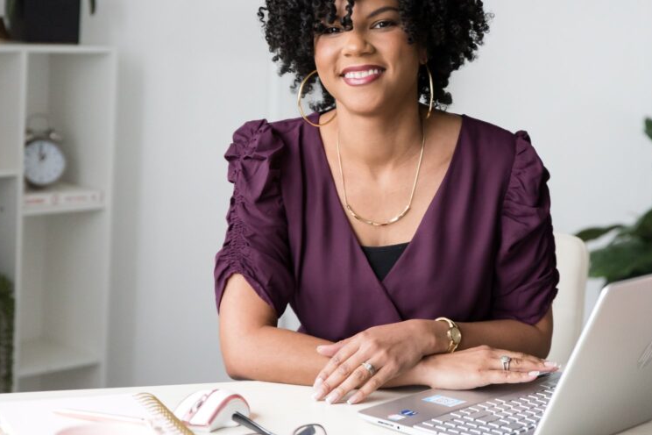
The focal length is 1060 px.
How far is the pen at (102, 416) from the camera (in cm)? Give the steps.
Edge pixels: (53, 412), (152, 423)
Actual span across the view ≈ 12.7 cm
Span in the image = sqrt((152 - 53)^2 + (423 - 412)^2) = 100 px
Depth = focal length * actual span / span in the image = 1060 * 12.7 / 100 = 134.6 cm
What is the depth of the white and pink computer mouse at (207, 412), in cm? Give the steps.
Edge pixels: (177, 418), (246, 400)
Actual span across the view ≈ 9.5 cm
Span in the image = sqrt((246 - 177)^2 + (418 - 400)^2) = 71 px
Depth = focal length * actual span / span in the image = 1060 * 9.5 / 71 = 141.8 cm
